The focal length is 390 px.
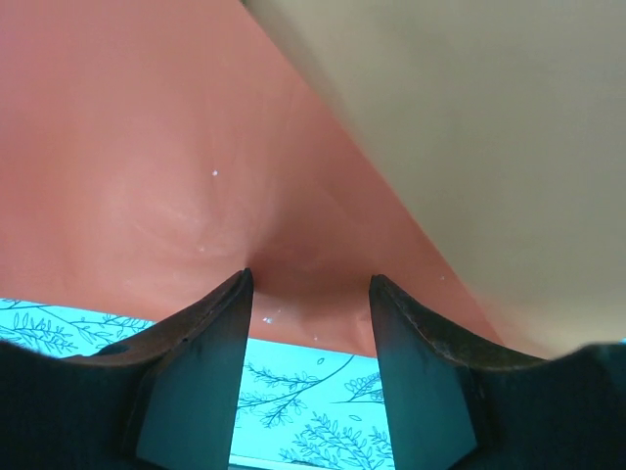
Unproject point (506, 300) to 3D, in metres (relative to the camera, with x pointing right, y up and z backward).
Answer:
(0.072, -0.025, -0.144)

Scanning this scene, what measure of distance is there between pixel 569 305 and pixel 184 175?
0.501 feet

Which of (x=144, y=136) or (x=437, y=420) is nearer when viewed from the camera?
(x=437, y=420)

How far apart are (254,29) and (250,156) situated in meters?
0.042

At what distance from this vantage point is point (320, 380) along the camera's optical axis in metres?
0.171

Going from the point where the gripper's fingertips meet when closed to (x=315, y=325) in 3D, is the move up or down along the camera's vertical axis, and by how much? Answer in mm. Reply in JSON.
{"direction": "down", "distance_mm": 20}

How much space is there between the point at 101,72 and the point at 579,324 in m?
0.201

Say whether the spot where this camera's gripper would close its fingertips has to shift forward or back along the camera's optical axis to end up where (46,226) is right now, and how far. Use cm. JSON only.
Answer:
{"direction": "forward", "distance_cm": 1.9}

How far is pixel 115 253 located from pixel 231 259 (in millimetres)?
53

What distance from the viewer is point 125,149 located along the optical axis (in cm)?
14.9

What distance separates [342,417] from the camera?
0.579 feet

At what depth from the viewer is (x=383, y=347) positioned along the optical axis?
0.122 m

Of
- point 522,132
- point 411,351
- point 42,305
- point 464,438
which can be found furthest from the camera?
point 42,305

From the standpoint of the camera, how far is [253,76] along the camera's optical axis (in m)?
0.132

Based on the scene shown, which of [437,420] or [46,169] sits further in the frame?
[46,169]

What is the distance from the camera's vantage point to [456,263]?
0.467 ft

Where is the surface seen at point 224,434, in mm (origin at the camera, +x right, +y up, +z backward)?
(-25, -56, -106)

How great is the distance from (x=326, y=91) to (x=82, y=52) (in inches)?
3.58

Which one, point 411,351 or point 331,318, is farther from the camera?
point 331,318

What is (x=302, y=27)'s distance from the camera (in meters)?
0.124

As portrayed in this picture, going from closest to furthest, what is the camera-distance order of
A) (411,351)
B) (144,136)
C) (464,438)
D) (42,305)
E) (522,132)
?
(464,438)
(411,351)
(522,132)
(144,136)
(42,305)

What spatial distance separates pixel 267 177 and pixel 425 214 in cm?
5.9

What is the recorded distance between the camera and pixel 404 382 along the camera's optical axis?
0.094m

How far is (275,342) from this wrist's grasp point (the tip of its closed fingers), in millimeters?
38

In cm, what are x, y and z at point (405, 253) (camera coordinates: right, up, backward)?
(3.4, -0.7, -14.4)

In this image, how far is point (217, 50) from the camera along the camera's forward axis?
5.15 inches

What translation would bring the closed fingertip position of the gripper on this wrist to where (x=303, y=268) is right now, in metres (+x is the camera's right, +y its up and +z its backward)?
(-0.003, 0.005, -0.004)
